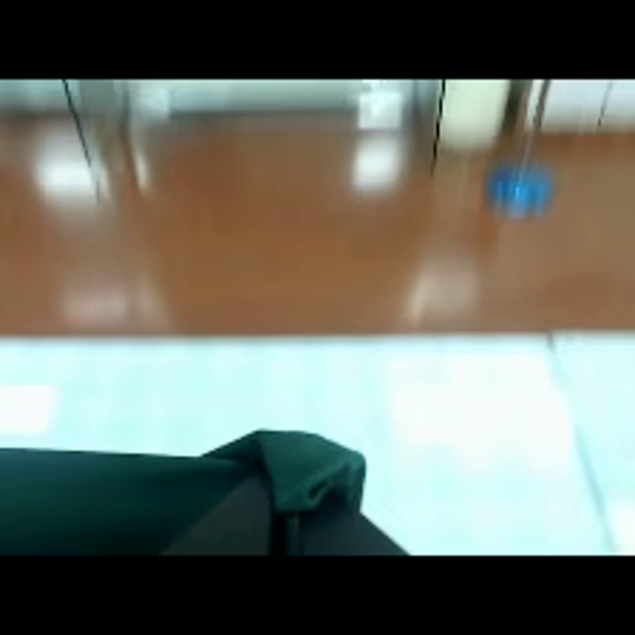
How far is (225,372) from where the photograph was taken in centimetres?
84.5

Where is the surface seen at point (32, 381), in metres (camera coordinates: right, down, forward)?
(-0.319, 0.037, 0.853)

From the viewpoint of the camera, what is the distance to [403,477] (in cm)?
73.7

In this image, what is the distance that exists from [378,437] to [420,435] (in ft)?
0.164

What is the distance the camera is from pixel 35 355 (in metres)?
0.880

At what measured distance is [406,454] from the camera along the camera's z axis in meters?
0.756

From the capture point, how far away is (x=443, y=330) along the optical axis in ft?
2.785

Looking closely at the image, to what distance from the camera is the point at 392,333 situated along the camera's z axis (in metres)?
0.850

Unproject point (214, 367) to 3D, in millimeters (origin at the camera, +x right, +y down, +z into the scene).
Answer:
(-81, 19, 851)

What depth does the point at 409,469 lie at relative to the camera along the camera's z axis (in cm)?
74.4

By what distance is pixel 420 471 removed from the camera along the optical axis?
2.425 feet

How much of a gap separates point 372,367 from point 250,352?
16.1 cm

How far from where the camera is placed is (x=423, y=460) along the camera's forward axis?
2.449 feet

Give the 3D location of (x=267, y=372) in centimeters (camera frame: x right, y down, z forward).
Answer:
(-1.0, 2.6, 84.2)
